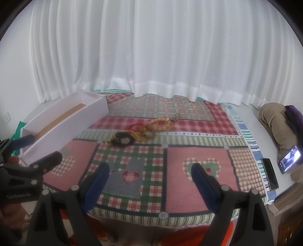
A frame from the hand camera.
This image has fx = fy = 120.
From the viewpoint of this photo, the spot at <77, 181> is 0.281 m away.
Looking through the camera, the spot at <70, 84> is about 0.746 m away.
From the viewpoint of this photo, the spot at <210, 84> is 0.595 m away.
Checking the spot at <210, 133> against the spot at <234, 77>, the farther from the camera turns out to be the spot at <234, 77>.
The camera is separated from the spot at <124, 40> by 0.554 m.
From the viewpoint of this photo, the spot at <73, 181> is 0.279 m away.
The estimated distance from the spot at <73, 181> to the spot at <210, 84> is 0.814 m.
